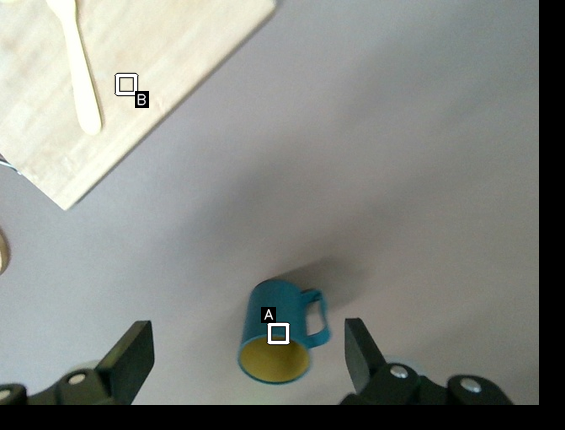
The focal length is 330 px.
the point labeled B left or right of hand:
left
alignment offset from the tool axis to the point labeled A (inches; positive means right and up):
(0.8, -3.6)
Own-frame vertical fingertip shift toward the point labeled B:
up
